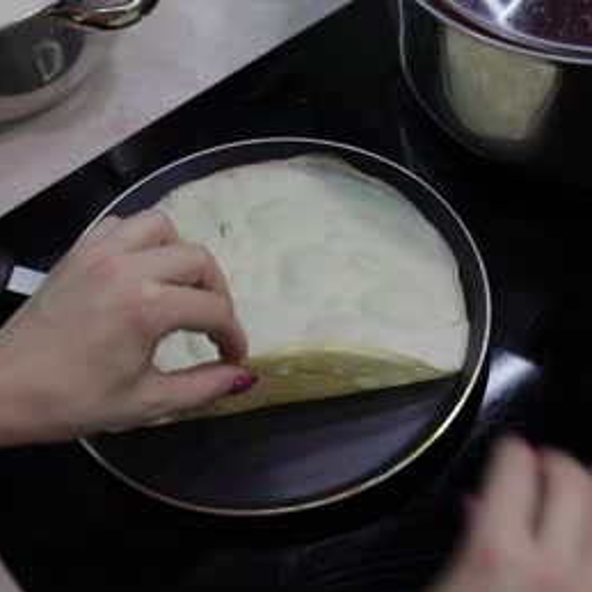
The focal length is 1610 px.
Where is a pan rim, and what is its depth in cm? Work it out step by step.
Pixel: (389, 467)
Edge pixels: (289, 513), (357, 147)
Apparent size = √((357 − 289)² + (513 − 147)²) = 372 px
Real size ≈ 21.5 cm
Distance from the camera = focal length × real size ÷ apparent size = 1610 × 21.5 ÷ 372 = 93.1 cm
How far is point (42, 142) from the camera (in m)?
1.11
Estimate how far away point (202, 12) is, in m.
1.19
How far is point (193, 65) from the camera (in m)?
1.16
